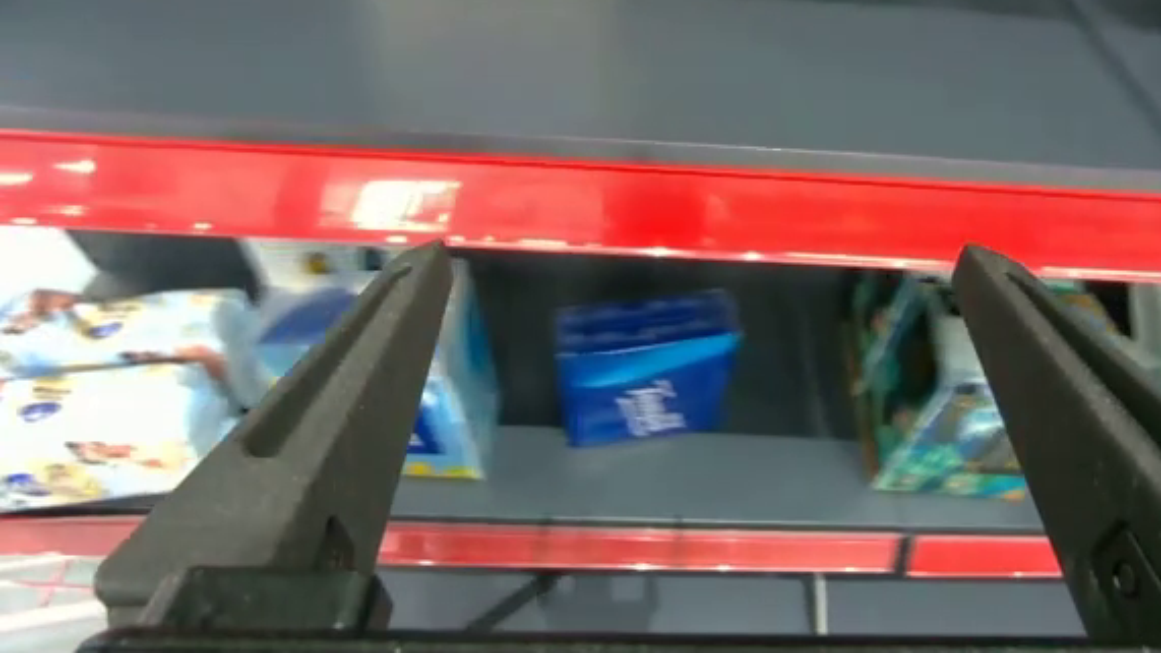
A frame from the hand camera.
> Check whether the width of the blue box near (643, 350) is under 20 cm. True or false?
True
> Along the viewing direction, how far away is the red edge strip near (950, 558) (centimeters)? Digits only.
62.2
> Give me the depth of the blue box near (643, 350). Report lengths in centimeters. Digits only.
53.9
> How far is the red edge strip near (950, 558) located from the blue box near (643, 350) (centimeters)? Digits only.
35.5
